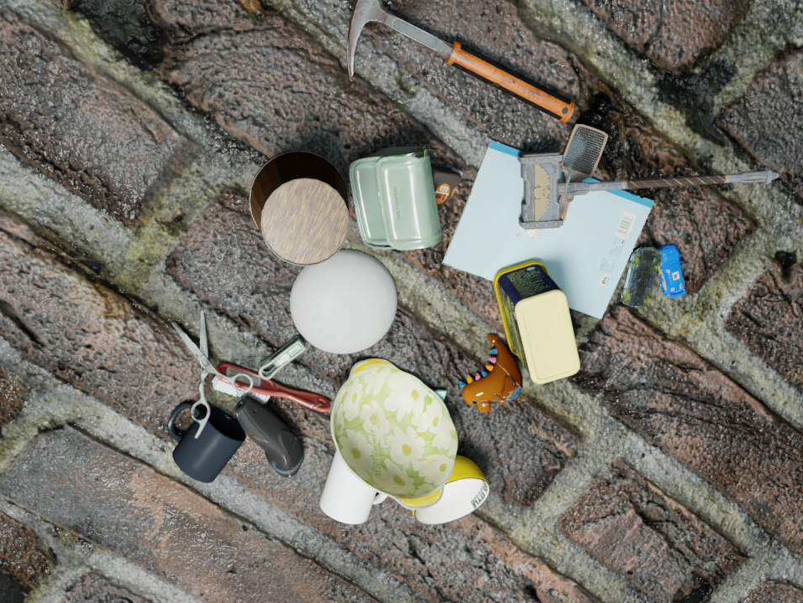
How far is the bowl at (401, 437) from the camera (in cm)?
105.9
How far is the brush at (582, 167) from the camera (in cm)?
103.0
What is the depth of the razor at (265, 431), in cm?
107.4
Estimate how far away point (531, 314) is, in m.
0.999
